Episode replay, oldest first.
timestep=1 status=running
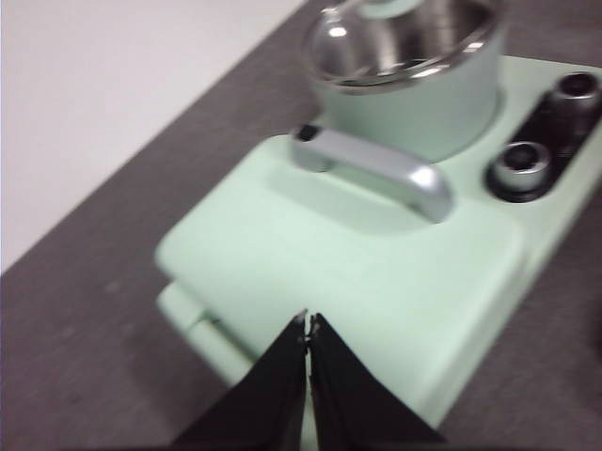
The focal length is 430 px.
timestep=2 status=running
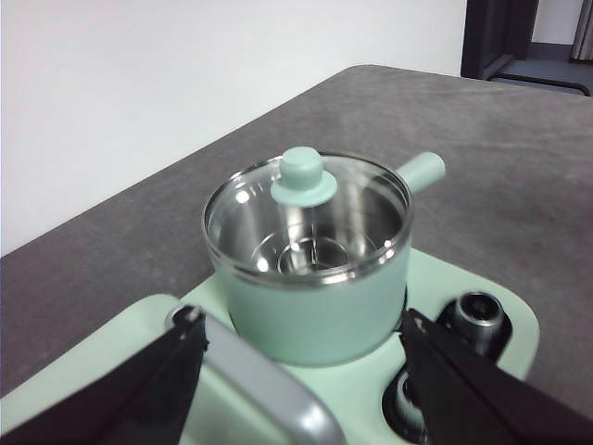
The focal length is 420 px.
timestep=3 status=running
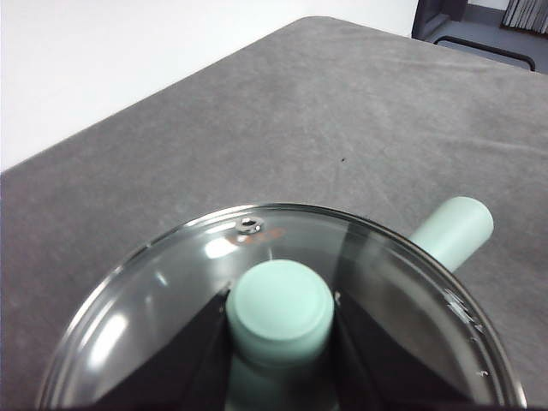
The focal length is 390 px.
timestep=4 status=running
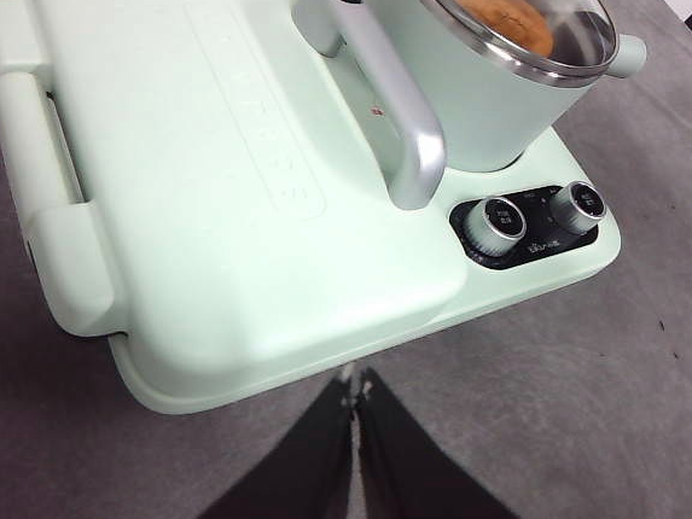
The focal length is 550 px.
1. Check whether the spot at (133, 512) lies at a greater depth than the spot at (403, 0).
no
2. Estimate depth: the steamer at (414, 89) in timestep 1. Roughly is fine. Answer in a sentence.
The estimated depth of the steamer at (414, 89) in timestep 1 from the camera is 30 centimeters.
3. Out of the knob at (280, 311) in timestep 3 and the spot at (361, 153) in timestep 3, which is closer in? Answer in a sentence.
Looking at the knob at (280, 311) in timestep 3 and the spot at (361, 153) in timestep 3, the camera sits closer to the knob at (280, 311) in timestep 3.
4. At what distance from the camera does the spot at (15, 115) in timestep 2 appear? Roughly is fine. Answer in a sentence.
The camera's distance to the spot at (15, 115) in timestep 2 comes out to 52 centimeters.
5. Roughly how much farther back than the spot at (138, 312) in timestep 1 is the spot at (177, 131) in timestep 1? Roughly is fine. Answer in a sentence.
Along the depth axis, the spot at (177, 131) in timestep 1 lies beyond the spot at (138, 312) in timestep 1 by 20 centimeters.
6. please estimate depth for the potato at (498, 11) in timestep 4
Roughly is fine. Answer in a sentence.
The potato at (498, 11) in timestep 4 has a depth from the camera of 33 centimeters.
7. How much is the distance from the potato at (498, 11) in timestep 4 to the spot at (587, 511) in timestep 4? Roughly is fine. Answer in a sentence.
Measured point to point, the potato at (498, 11) in timestep 4 and the spot at (587, 511) in timestep 4 are 31 centimeters apart.
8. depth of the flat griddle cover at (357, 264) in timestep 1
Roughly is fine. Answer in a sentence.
The camera depth at the flat griddle cover at (357, 264) in timestep 1 is 29 centimeters.
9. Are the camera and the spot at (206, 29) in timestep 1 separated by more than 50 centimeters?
yes
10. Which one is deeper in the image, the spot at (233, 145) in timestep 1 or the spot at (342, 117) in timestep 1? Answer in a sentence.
Of the two, the spot at (342, 117) in timestep 1 and the spot at (233, 145) in timestep 1, the farther is the spot at (233, 145) in timestep 1.
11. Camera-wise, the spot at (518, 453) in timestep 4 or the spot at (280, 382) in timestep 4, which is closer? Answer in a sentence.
Between the spot at (518, 453) in timestep 4 and the spot at (280, 382) in timestep 4, the one more in the foreground is the spot at (280, 382) in timestep 4.
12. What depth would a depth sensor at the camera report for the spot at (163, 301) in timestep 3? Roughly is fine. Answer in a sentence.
The camera sees the spot at (163, 301) in timestep 3 at a depth of 16 centimeters.
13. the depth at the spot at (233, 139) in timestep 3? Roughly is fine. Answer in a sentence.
The camera sees the spot at (233, 139) in timestep 3 at a depth of 48 centimeters.
